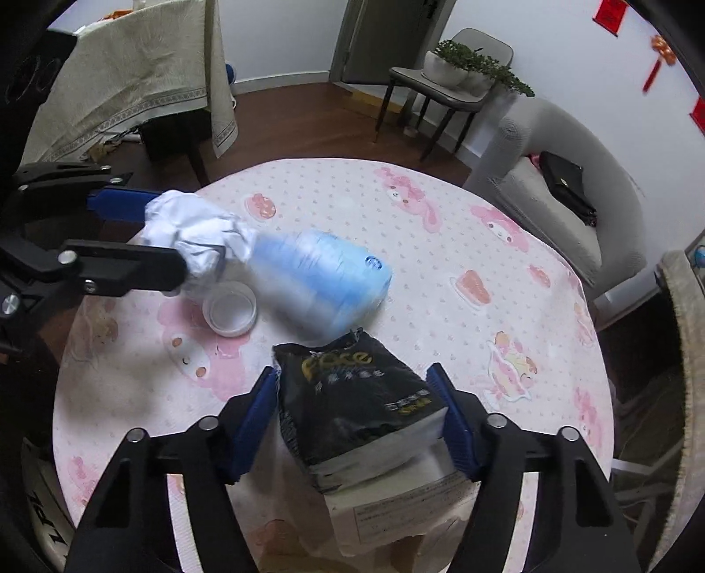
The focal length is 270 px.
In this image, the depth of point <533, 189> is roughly 697 mm.
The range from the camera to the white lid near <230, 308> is 144 mm.
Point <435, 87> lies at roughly 875 mm from the camera.
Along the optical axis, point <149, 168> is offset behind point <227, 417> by 793 mm.
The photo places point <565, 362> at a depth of 182 mm.
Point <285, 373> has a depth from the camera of 106 mm.
